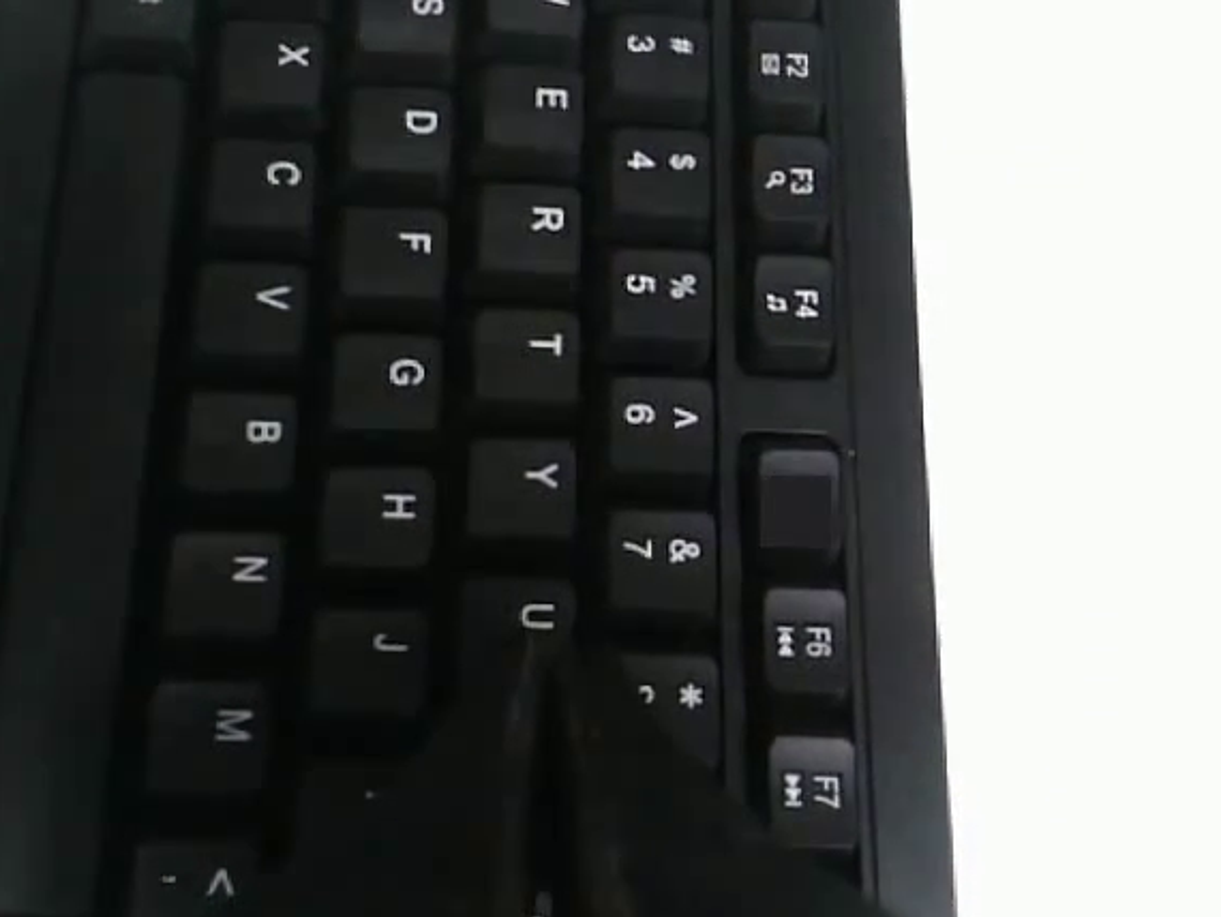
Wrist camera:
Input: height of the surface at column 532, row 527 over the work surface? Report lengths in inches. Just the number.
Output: 0.9
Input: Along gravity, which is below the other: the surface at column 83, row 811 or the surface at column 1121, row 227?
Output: surface at column 1121, row 227
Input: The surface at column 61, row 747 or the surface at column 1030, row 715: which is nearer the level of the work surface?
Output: surface at column 1030, row 715
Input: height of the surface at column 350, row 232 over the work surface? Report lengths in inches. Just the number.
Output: 0.8
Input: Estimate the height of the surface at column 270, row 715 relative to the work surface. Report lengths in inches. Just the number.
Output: 0.9
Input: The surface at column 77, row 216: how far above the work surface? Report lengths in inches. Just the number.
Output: 0.7
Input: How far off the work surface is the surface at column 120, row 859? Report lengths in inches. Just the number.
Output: 0.9
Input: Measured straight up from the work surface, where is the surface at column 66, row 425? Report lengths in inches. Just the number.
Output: 0.8
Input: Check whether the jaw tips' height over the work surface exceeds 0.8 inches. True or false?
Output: True
